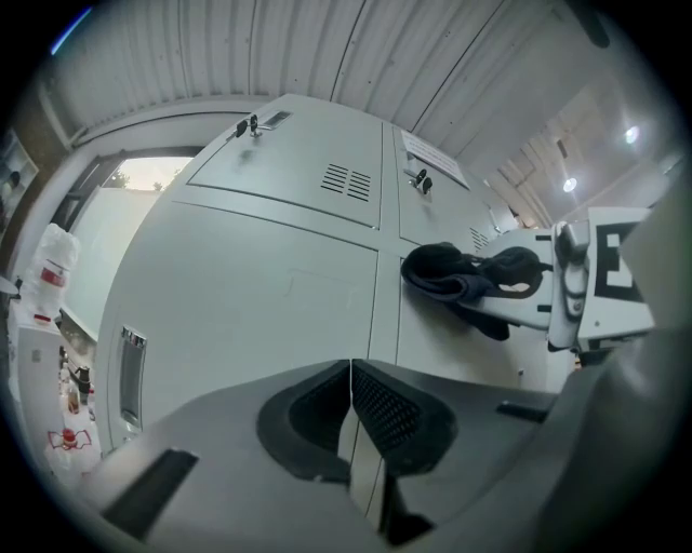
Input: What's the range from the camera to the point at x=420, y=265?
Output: About 14.8 cm
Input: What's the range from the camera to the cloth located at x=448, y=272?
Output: About 13.5 cm
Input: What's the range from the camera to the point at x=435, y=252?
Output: About 13.7 cm
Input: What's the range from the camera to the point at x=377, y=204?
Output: About 20.9 cm
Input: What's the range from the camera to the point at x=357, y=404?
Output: About 9.6 cm
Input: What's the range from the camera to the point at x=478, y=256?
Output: About 14.6 cm
